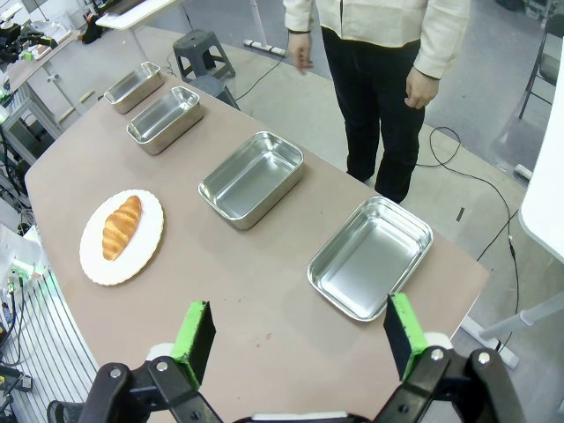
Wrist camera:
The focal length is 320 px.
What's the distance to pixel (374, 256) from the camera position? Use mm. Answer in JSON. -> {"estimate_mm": 509}
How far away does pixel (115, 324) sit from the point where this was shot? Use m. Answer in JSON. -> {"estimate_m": 0.525}
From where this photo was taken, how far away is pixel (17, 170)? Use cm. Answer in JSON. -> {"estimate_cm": 159.7}
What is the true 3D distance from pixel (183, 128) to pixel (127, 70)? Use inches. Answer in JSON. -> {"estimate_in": 110.9}
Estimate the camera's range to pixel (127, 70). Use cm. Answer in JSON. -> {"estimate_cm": 280.1}
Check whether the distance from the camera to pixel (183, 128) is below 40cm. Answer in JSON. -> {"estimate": false}
